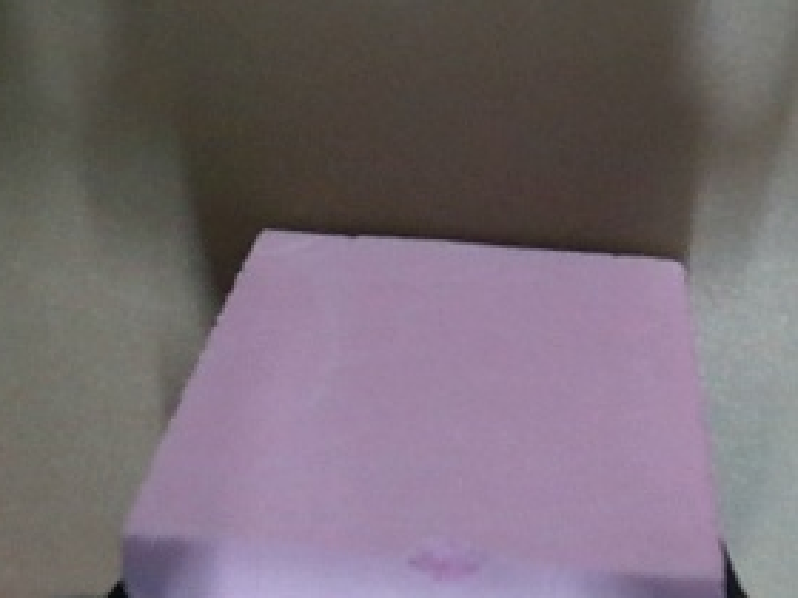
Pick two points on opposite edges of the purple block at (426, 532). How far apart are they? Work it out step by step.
Actual size ≈ 5.9 cm
Edge pixels: (126, 532), (716, 532)
Size in pixels = 716 - 126 = 590 px
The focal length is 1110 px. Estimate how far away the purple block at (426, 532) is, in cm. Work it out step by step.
Depth = focal length · actual size / size in pixels = 1110 · 5.9 / 590 = 11.1 cm
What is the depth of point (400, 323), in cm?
13.9
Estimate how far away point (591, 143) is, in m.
0.15
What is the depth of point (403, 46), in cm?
14.7
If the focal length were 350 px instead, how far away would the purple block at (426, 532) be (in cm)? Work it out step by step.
Depth = focal length · actual size / size in pixels = 350 · 5.9 / 590 = 3.5 cm
